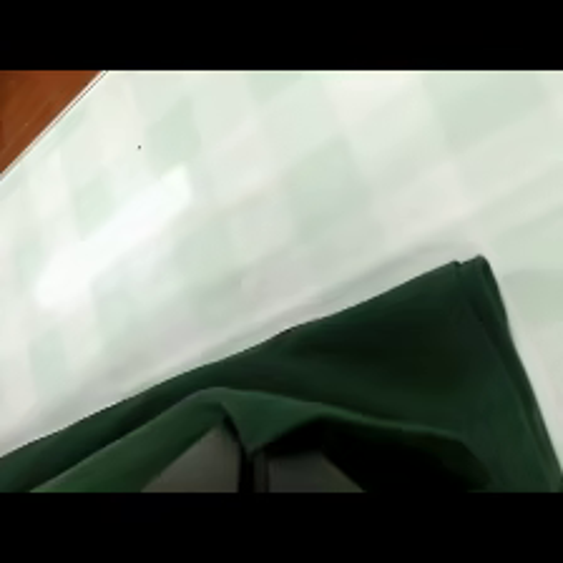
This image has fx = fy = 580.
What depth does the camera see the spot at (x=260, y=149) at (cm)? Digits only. 30
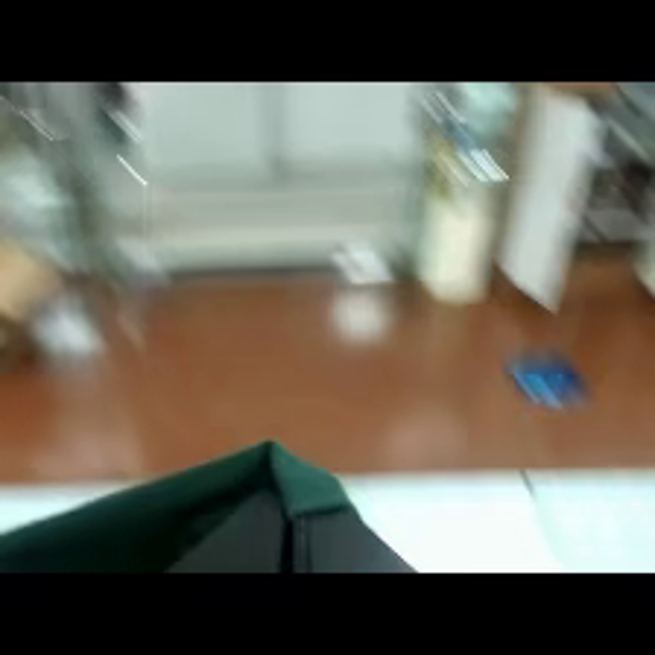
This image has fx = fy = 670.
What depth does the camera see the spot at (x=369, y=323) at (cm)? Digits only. 137
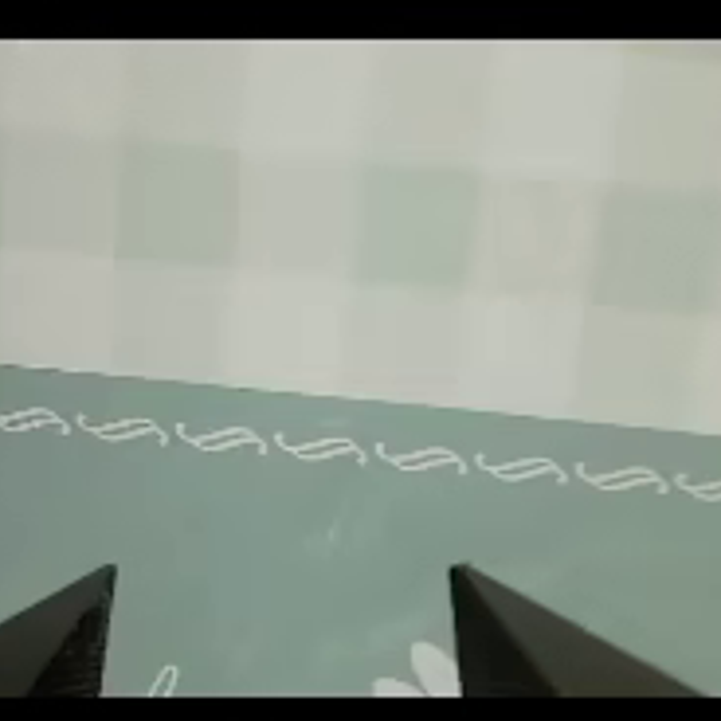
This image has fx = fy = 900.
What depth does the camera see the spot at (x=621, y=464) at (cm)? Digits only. 32
